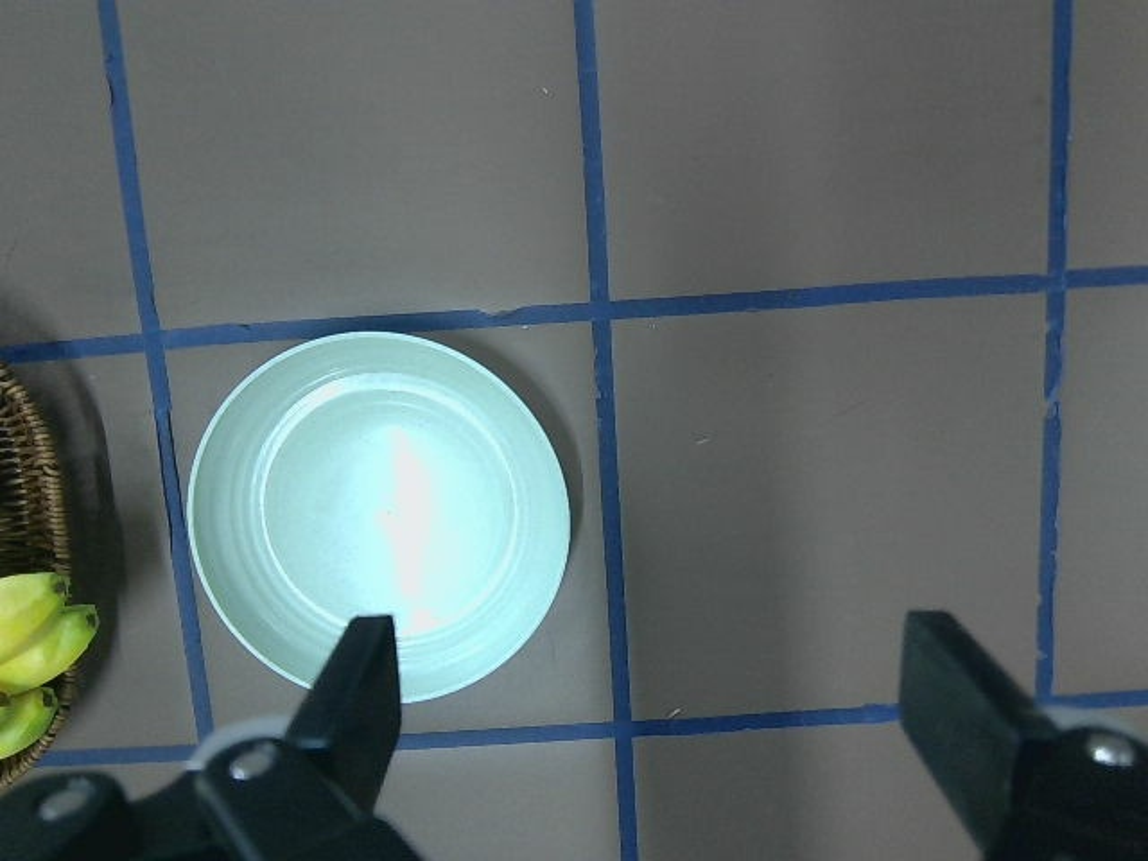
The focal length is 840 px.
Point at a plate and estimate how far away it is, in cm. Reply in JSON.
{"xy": [372, 476], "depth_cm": 45.1}
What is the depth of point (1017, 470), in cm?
45.5
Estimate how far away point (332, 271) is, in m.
0.44
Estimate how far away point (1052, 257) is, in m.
0.44
